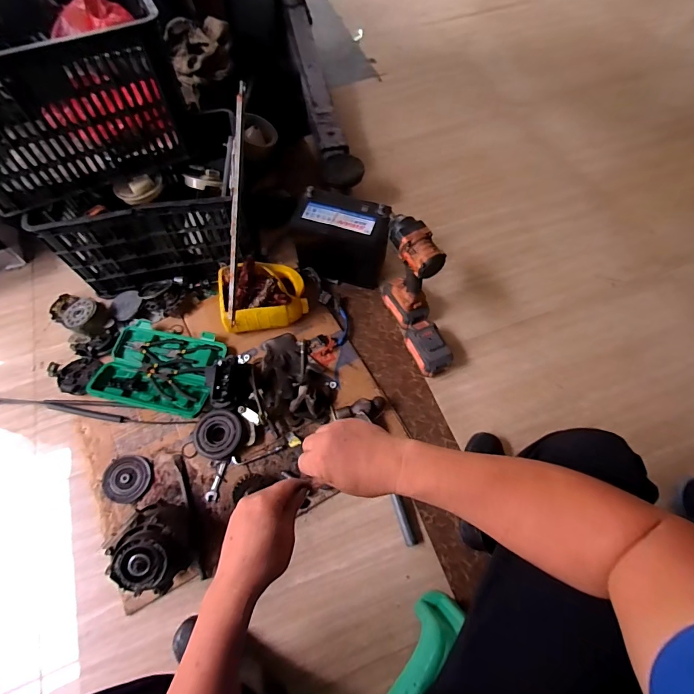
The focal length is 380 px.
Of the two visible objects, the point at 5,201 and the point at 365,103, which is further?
the point at 365,103

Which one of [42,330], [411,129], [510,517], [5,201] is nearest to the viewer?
[510,517]

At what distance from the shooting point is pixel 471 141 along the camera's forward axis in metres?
1.383

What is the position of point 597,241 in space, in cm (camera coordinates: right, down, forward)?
(76.0, -31.9, 119.7)

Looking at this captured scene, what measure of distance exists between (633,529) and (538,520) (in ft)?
0.222

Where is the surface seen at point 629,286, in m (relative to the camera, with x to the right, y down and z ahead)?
(0.807, -0.172, 1.126)

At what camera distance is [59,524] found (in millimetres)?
992

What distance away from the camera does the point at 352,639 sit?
0.762 meters

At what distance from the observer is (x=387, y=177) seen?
4.281 ft

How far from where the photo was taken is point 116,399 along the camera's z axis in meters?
0.934

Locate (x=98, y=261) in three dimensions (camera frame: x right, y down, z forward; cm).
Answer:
(-65.6, -22.3, 100.2)

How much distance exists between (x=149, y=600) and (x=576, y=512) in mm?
860

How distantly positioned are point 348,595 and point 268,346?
0.605m

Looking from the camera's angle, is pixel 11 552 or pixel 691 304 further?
pixel 691 304

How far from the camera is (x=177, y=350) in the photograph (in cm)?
100.8

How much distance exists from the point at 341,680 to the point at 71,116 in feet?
4.166

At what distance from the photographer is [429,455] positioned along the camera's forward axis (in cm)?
37.7

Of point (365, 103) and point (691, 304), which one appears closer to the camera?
point (691, 304)

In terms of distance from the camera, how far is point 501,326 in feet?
3.475

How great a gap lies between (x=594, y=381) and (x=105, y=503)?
1.219m

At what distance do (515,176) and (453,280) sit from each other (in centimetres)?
50.3

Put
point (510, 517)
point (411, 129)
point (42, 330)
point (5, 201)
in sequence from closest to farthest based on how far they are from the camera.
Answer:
point (510, 517) < point (5, 201) < point (42, 330) < point (411, 129)

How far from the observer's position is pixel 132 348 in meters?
1.006
